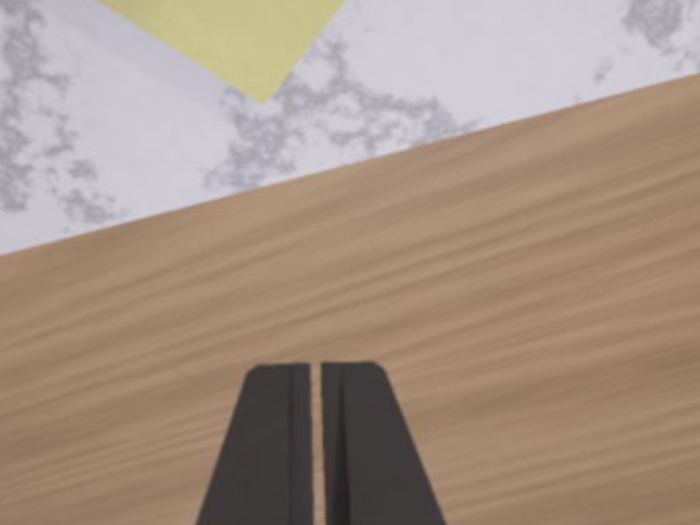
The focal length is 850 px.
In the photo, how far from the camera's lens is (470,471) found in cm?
40.4

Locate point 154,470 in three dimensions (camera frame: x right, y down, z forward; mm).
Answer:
(-93, 99, 400)

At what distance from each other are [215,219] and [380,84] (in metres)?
0.080

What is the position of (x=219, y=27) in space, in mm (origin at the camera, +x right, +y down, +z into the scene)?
(-38, -69, 249)

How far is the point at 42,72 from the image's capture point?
26.7 cm

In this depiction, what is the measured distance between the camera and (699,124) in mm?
285

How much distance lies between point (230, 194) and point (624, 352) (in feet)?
0.579

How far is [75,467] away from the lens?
0.398 meters

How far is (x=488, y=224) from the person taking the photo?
0.310m

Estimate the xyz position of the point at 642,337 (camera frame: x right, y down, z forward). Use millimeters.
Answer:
(119, 30, 348)

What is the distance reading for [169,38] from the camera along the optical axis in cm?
25.1

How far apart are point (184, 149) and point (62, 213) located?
54mm

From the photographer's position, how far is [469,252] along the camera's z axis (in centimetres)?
31.8

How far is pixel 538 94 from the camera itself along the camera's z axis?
276mm

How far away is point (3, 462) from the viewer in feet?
1.296
